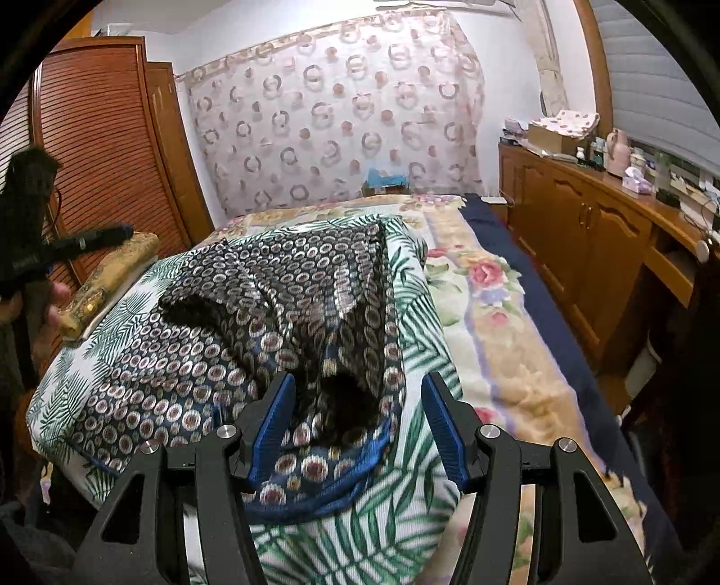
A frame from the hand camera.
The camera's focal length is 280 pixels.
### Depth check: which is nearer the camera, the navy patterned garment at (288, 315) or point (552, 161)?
navy patterned garment at (288, 315)

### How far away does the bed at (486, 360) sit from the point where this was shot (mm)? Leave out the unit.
518

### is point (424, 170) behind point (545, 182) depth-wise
Yes.

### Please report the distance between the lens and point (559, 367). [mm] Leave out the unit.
461

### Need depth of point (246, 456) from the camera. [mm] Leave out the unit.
69

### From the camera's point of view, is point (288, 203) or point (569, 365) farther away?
point (288, 203)

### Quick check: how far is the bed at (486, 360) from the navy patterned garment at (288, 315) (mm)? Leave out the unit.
431

